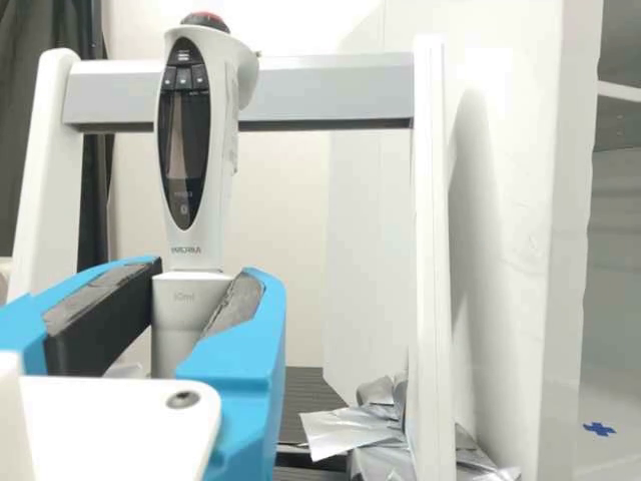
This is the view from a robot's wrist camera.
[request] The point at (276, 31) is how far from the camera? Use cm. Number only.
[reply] 108.9
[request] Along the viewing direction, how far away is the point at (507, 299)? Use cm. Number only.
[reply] 29.0
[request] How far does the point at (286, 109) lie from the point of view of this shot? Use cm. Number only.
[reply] 30.7
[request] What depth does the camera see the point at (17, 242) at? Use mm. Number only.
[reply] 298
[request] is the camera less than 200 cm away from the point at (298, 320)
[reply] yes
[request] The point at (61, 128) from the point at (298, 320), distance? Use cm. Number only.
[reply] 80.7
